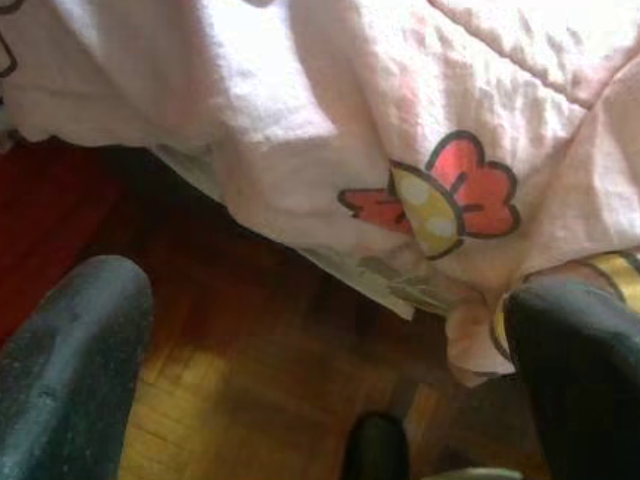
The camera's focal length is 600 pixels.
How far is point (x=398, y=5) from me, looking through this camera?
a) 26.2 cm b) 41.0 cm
a
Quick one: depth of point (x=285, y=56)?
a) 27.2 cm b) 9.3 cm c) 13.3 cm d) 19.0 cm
a
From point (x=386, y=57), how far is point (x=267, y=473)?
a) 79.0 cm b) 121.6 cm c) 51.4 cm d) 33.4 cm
c
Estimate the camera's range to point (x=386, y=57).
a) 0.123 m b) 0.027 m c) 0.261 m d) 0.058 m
c
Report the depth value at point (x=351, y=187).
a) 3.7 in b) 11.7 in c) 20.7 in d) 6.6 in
b
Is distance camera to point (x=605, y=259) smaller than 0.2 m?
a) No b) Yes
a
